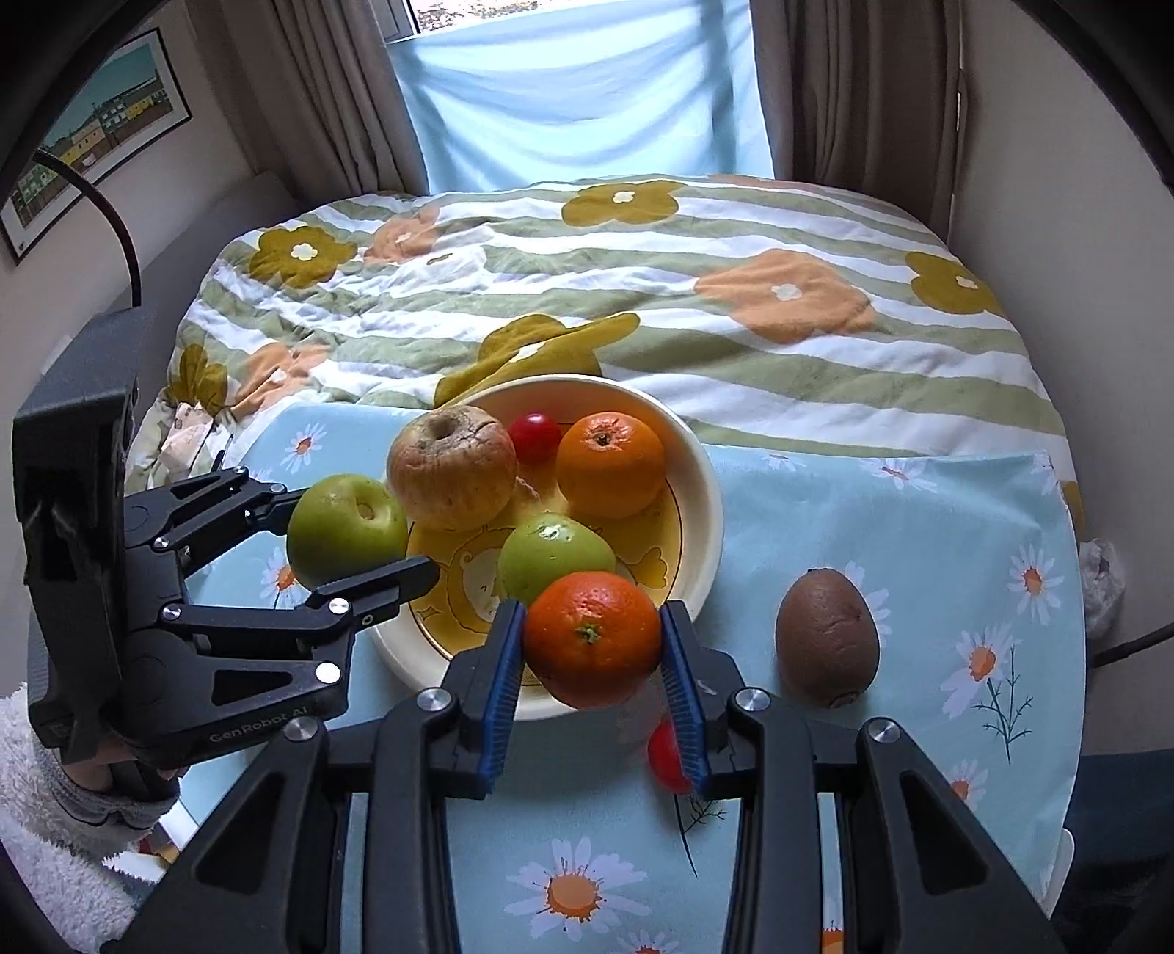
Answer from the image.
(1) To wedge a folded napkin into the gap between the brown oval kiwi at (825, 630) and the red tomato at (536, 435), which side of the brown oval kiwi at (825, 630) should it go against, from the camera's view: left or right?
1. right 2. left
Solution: 2
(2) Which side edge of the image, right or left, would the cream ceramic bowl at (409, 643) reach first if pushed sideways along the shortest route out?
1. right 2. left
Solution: 2
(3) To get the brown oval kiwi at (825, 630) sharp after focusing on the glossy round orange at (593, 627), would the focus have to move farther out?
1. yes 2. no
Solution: 1
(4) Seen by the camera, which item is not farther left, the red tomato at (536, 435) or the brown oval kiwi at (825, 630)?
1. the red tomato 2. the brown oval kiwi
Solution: 2
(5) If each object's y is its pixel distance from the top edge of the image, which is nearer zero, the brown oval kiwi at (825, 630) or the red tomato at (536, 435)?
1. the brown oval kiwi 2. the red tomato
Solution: 2
